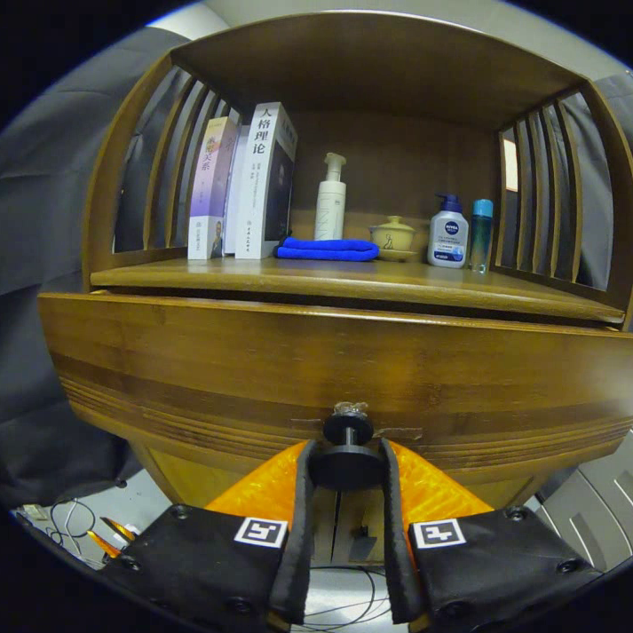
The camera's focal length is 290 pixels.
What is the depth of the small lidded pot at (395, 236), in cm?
44.8
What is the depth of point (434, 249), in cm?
43.6
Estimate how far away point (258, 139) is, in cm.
28.0
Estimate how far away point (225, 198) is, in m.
0.333
